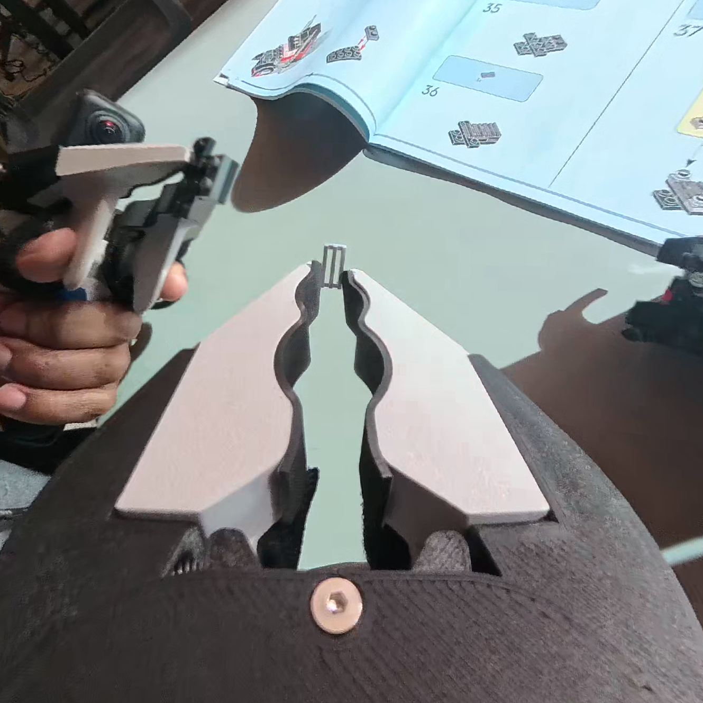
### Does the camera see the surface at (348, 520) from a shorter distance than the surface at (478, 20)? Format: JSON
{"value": true}

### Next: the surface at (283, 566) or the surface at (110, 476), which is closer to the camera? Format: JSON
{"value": "surface at (110, 476)"}

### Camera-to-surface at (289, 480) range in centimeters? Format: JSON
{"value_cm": 7.3}

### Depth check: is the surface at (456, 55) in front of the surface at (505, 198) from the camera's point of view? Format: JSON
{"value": false}

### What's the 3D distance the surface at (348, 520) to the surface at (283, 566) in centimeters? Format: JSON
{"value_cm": 3.2}

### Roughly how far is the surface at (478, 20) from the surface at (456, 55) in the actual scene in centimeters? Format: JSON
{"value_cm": 2.5}

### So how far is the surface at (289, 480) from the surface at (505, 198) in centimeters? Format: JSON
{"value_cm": 16.8}

